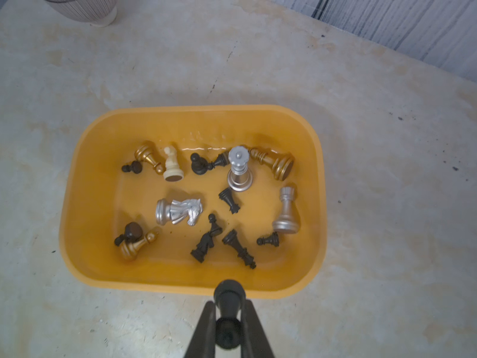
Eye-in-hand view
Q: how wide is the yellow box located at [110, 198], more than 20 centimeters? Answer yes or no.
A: no
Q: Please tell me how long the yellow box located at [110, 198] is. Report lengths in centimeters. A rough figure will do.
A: 24 centimeters
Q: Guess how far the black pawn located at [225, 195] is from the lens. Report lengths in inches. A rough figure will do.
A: 9 inches
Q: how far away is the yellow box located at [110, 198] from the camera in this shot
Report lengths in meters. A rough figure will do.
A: 0.24 meters
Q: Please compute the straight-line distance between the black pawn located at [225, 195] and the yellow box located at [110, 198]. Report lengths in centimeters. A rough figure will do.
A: 14 centimeters
